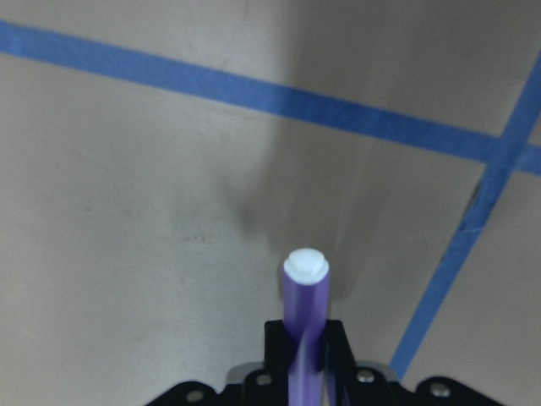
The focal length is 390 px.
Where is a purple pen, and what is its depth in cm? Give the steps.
Location: (305, 266)
Edges: (285, 326), (324, 326)
Size in pixels = 324 - 285 = 39 px
True size ≈ 1.4 cm
Distance from the camera = focal length * true size / size in pixels = 390 * 1.4 / 39 = 14.0 cm
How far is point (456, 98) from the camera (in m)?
0.133
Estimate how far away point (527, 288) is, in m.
0.168
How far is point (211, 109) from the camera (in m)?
0.134
